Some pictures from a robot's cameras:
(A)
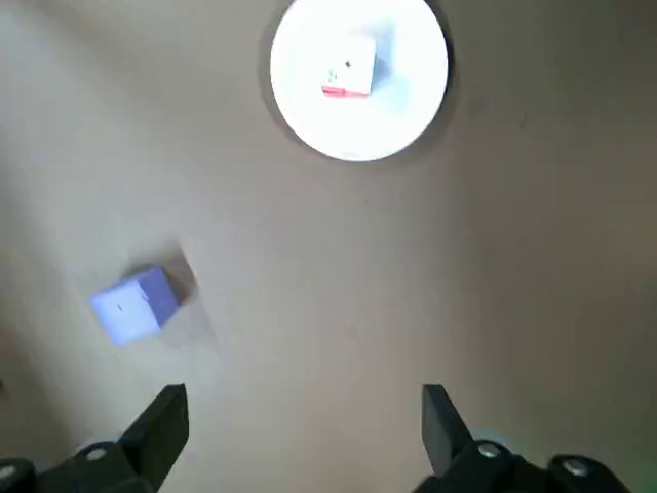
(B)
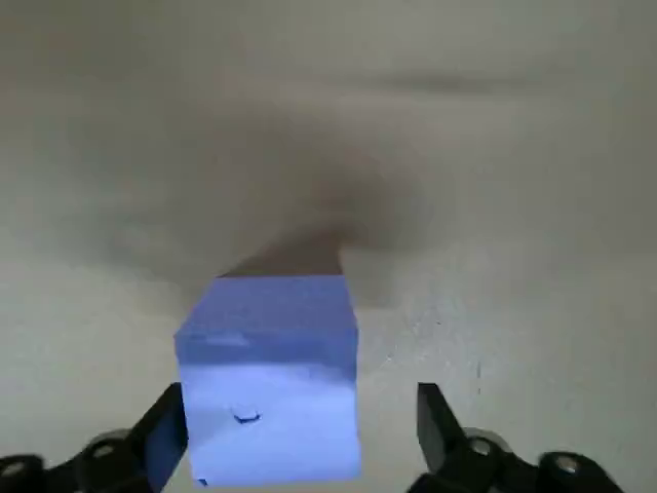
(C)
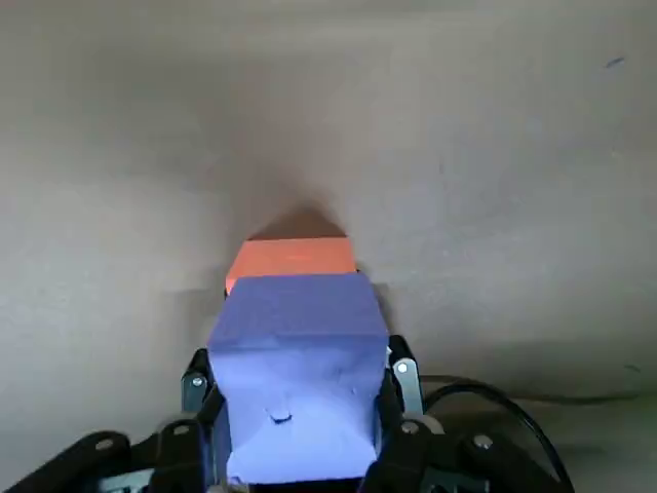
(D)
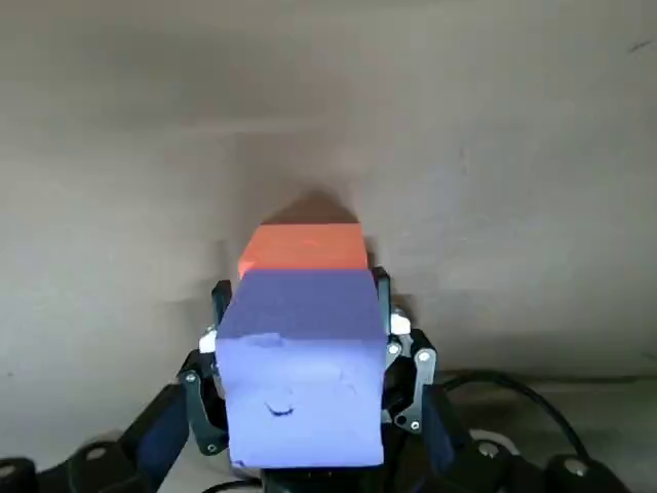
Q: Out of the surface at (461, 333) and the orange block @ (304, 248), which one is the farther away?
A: the surface at (461, 333)
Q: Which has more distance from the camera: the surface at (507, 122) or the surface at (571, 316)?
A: the surface at (571, 316)
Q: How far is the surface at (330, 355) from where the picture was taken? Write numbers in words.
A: thirteen centimetres
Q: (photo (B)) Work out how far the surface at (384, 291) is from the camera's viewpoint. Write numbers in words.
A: nineteen centimetres
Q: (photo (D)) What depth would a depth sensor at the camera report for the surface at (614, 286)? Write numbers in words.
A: twenty-six centimetres
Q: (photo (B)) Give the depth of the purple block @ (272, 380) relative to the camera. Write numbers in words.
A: twelve centimetres
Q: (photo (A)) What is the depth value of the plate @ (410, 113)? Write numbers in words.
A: forty-three centimetres
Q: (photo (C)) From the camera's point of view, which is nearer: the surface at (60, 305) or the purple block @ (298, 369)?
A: the purple block @ (298, 369)
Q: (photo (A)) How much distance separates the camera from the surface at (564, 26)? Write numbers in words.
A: forty-two centimetres
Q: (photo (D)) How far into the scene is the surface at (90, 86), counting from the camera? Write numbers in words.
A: twenty-one centimetres
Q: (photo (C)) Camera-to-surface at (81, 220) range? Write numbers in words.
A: twenty-three centimetres
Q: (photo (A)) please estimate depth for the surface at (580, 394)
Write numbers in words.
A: fifty-two centimetres
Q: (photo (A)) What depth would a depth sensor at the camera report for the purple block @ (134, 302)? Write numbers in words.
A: forty-two centimetres
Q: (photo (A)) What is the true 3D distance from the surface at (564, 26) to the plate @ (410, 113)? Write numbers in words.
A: nineteen centimetres
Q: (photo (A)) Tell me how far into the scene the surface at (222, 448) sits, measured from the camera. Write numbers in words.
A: fifty-three centimetres
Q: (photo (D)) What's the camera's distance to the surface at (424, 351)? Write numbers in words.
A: twenty centimetres
